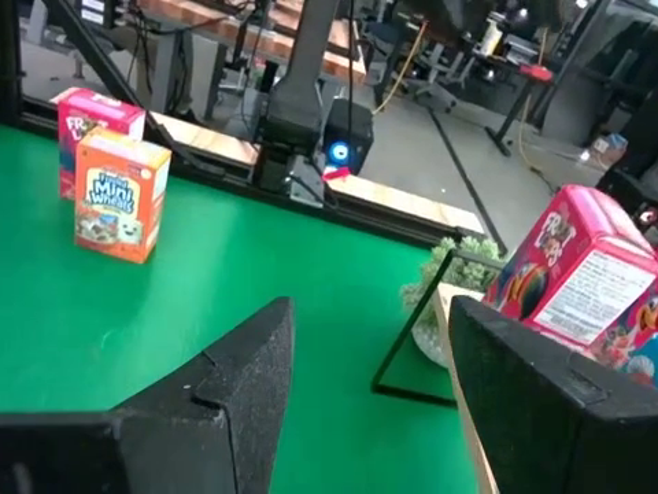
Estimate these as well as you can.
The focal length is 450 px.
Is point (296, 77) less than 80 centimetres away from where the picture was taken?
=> yes
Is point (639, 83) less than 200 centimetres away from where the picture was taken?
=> no
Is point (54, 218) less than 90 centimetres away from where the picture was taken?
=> yes
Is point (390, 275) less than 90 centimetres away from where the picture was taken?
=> yes
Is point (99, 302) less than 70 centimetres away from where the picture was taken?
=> yes
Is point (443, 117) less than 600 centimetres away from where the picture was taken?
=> yes
